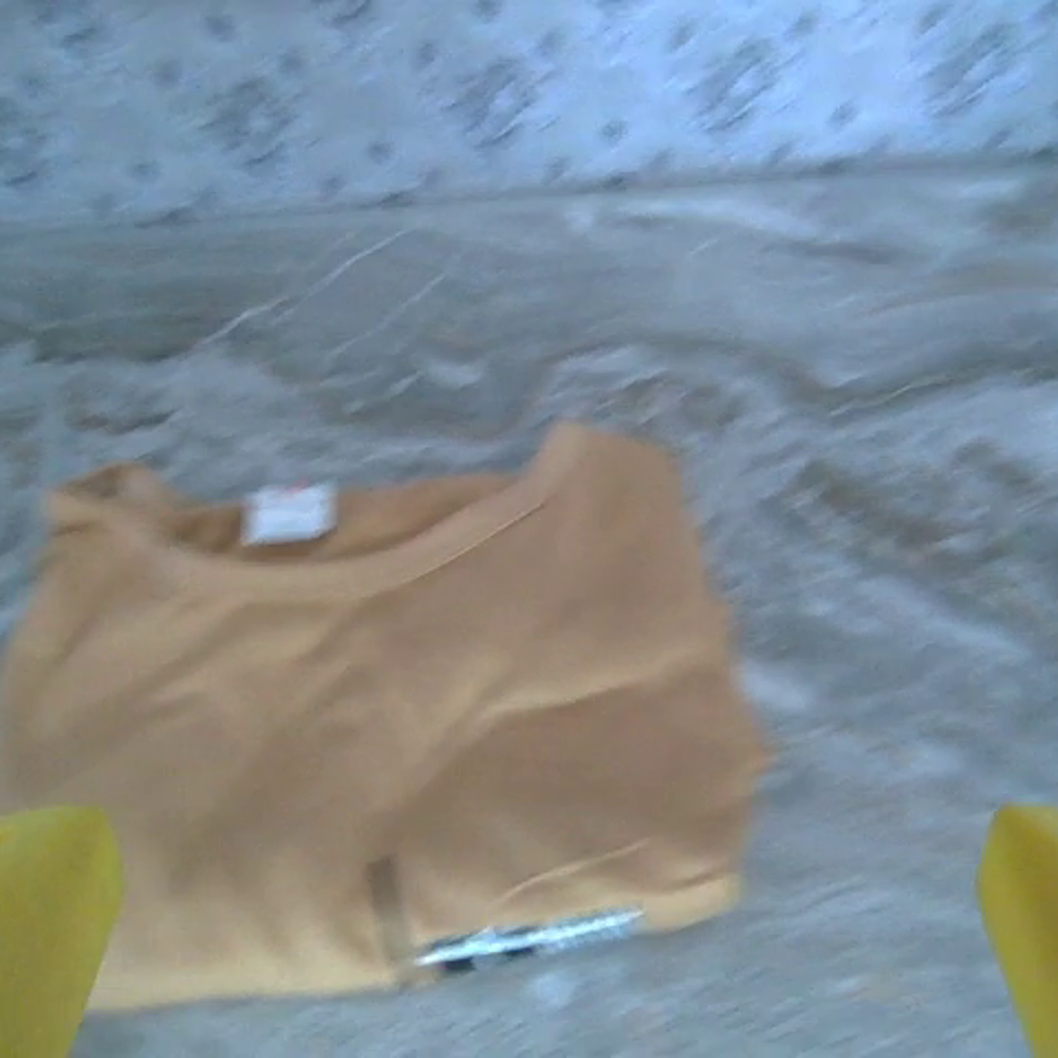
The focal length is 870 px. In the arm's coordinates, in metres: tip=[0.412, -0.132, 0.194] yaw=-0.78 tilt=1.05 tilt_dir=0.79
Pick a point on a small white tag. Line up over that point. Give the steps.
Small white tag: at (289, 512)
Where the gripper would land: (551, 1015)
Offset right in the picture ~ -0.085 m
Offset up in the picture ~ 0.143 m
Picture right, in the arm's axes = (cos(yaw), sin(yaw)) = (cos(-0.78), sin(-0.78)) = (0.711, -0.703)
Picture up, in the arm's axes = (-sin(yaw), cos(yaw)) = (0.703, 0.711)
Move = offset right * picture right + offset up * picture up = -0.085 * (0.711, -0.703) + 0.143 * (0.703, 0.711) = (0.040, 0.161) m
Target = tip + move = (0.412, -0.132) + (0.040, 0.161) = (0.452, 0.029) m
Distance to move = sqrt(0.040**2 + 0.161**2) = 0.166 m
Already lined up (within 0.02 m)? 0.166 >= 0.02, so no
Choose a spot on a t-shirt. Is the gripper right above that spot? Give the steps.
T-shirt: at (369, 706)
Where the gripper would land: (551, 1015)
Offset right in the picture ~ -0.053 m
Offset up in the picture ~ 0.077 m
Picture right, in the arm's axes = (cos(yaw), sin(yaw)) = (cos(-0.78), sin(-0.78)) = (0.711, -0.703)
Picture up, in the arm's axes = (-sin(yaw), cos(yaw)) = (0.703, 0.711)
Move = offset right * picture right + offset up * picture up = -0.053 * (0.711, -0.703) + 0.077 * (0.703, 0.711) = (0.016, 0.092) m
Target = tip + move = (0.412, -0.132) + (0.016, 0.092) = (0.428, -0.040) m
Distance to move = sqrt(0.016**2 + 0.092**2) = 0.093 m
Lined up (within 0.02 m)? 0.093 >= 0.02, so no
